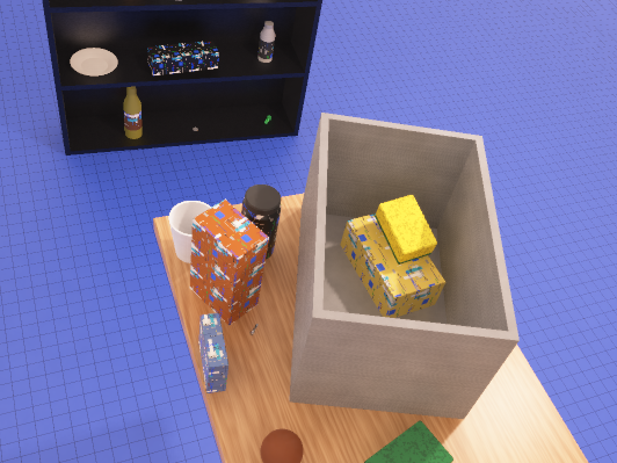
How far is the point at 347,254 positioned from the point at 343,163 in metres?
0.156

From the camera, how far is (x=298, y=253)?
3.904 feet

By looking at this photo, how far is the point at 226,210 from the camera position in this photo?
1.009 m

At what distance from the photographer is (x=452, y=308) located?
1.120 metres

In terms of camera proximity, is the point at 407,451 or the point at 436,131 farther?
the point at 436,131

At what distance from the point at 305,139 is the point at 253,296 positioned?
1712 mm

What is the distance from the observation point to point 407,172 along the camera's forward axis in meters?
1.170

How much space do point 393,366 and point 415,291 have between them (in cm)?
19.2

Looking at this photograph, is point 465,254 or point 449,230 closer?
point 465,254

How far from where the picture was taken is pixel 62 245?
2.243m

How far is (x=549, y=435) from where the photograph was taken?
1.040m

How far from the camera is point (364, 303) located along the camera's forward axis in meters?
1.143

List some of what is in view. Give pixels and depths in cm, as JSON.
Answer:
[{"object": "ball", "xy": [282, 450], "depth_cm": 91.0}, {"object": "box", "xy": [227, 261], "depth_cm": 97.9}]

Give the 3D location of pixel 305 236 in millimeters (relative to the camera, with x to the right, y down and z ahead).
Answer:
(-4, 7, 1095)

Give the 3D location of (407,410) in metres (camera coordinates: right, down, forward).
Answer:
(0.144, 0.259, 1.022)

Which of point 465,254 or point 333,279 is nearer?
point 465,254

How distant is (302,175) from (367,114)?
1.557 ft

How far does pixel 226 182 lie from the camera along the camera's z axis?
2522mm
